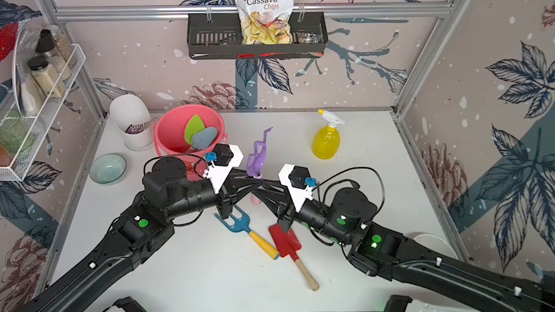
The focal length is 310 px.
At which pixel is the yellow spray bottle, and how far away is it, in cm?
(327, 139), 102.1 cm
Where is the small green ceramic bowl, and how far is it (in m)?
(104, 168), 1.029 m
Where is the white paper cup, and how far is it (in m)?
(130, 113), 1.050 m
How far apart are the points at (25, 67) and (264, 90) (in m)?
0.786
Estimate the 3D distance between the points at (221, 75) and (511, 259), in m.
0.998
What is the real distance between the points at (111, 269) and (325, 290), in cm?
57.4
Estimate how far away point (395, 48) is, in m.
1.102
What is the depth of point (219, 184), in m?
0.573
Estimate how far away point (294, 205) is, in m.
0.587
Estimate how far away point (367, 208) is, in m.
0.521
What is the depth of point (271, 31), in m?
0.880
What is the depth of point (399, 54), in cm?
112.0
